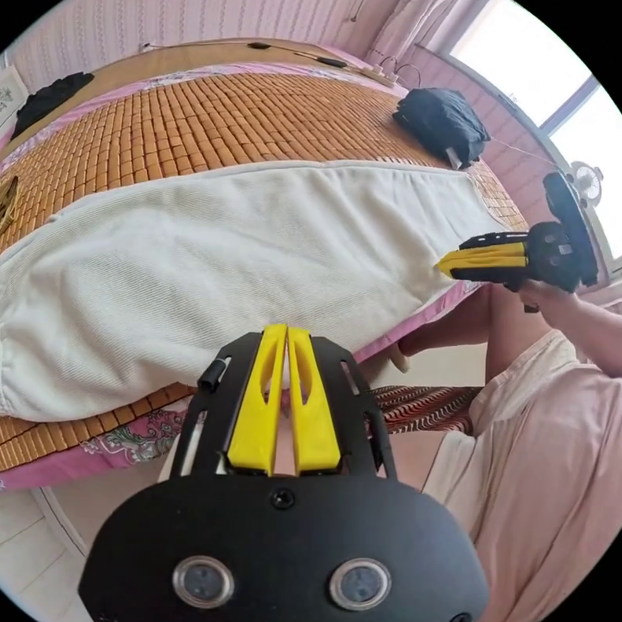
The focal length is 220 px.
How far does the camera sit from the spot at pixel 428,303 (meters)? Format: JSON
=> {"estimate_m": 0.34}
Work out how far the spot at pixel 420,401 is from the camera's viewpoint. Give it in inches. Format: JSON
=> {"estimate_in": 18}
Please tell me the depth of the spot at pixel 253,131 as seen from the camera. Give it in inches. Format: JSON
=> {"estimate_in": 13}
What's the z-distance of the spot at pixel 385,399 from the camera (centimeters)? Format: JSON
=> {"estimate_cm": 55}
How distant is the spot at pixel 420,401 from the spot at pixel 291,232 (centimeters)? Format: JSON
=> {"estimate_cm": 46}
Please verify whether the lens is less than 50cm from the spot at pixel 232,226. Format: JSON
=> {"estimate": true}
